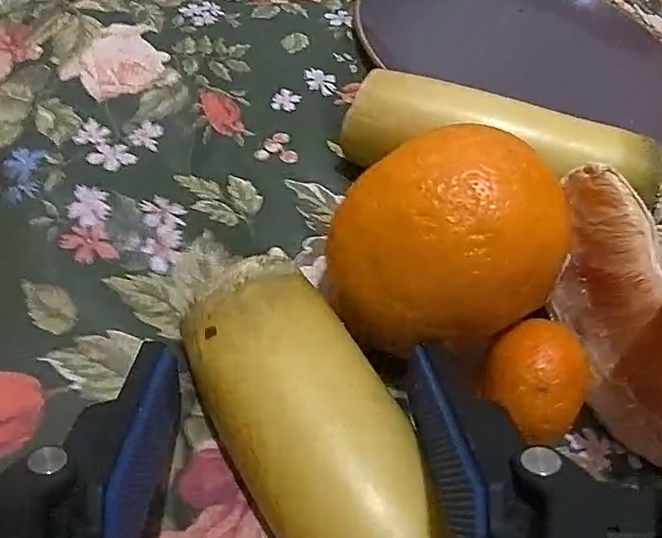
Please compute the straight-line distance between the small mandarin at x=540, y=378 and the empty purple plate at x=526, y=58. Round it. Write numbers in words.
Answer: eight inches
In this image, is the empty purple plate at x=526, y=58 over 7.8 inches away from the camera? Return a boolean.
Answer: true
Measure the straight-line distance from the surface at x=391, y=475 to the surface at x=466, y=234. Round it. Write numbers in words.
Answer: two inches
